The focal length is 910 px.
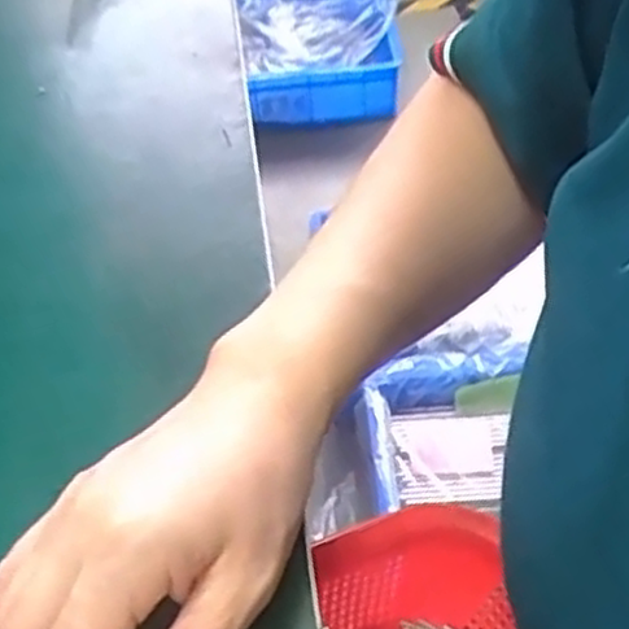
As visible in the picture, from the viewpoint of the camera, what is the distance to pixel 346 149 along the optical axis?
1.624 m

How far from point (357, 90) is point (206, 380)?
1.372 meters

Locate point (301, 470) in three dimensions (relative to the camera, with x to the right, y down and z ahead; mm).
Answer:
(-4, 49, 285)

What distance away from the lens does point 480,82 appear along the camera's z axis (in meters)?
0.355

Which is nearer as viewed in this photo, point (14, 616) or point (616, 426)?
point (616, 426)

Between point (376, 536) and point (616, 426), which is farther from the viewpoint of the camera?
point (376, 536)

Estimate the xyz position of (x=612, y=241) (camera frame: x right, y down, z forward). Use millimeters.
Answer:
(75, -18, 237)

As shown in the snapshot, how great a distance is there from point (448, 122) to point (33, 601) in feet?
0.790

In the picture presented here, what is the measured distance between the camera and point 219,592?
0.257m

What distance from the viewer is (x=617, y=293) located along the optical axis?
230 mm

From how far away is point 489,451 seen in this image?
1071 mm

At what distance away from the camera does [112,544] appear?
9.69 inches

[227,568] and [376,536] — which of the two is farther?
[376,536]

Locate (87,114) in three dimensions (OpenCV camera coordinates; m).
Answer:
(-0.118, -0.102, 0.483)

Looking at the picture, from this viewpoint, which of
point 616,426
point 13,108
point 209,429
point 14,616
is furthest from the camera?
point 13,108

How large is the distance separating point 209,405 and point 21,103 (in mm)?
257

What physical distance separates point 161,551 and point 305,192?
1341mm

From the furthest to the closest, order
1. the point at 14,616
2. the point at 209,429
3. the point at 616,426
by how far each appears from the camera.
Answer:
1. the point at 209,429
2. the point at 14,616
3. the point at 616,426

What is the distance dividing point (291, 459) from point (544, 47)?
0.525 feet

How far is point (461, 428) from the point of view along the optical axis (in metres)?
1.081

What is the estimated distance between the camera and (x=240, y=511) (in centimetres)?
26.4

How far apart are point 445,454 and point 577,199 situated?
836 millimetres

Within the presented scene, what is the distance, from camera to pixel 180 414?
0.998ft
